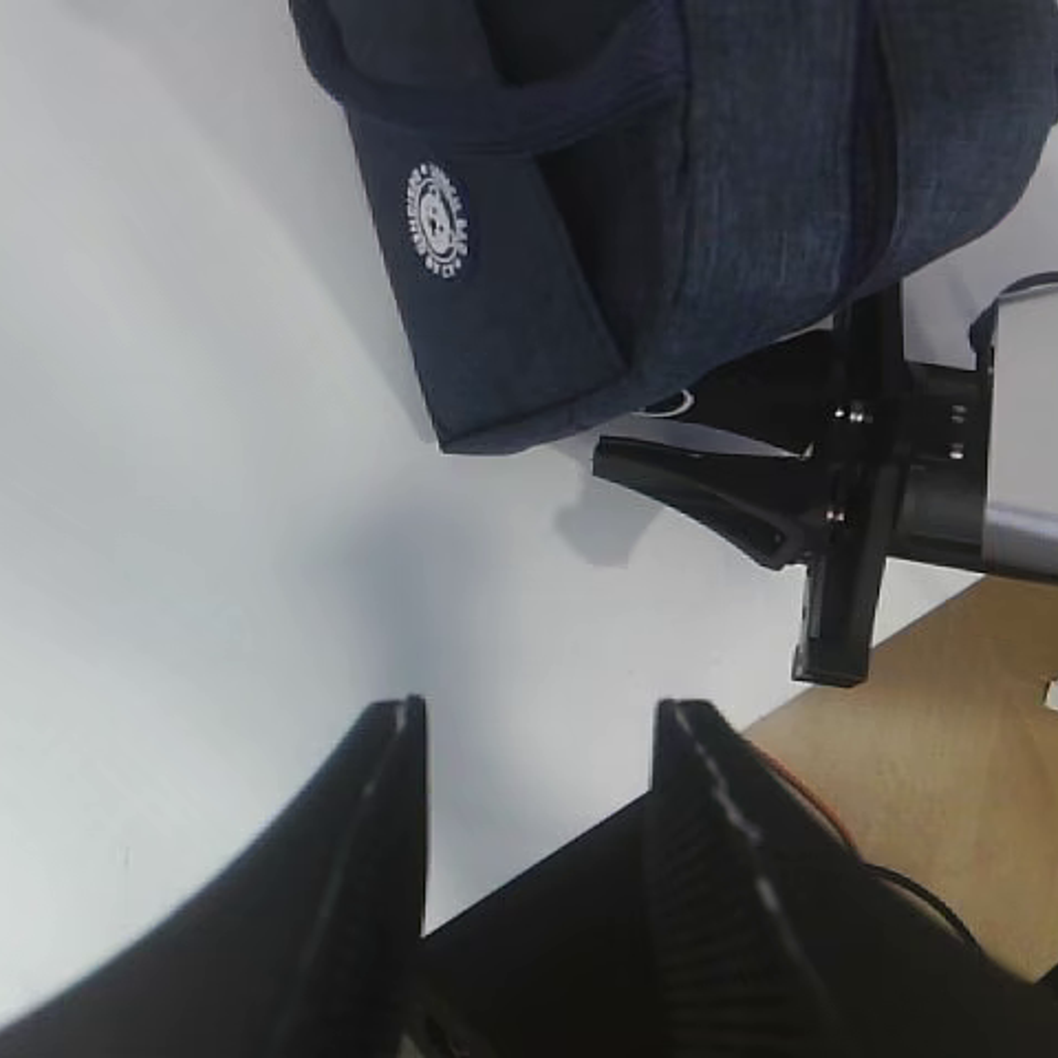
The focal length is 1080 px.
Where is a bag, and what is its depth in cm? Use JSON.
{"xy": [627, 192], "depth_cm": 24.7}
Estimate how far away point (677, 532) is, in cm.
41.2
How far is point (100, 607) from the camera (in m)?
0.35
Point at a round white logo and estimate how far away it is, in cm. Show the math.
Pixel: (437, 214)
Endpoints: (426, 163), (449, 278)
Apparent size = √((449 - 426)² + (278 - 163)²) = 117 px
Physical size ≈ 3.4 cm
Distance from the camera = focal length × physical size / apparent size = 1080 × 3.4 / 117 = 31.4 cm
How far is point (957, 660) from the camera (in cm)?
134.0
